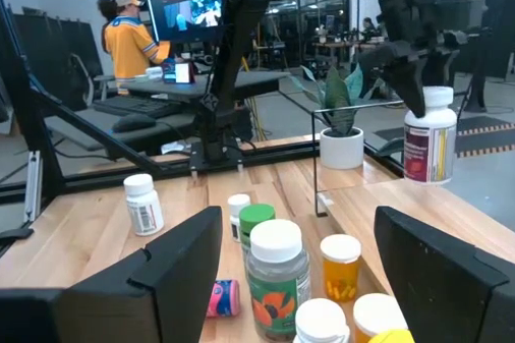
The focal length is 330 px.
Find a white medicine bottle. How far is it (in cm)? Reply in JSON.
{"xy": [144, 205], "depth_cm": 52.6}
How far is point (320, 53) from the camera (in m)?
4.663
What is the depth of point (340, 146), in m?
0.715
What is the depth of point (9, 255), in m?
0.523
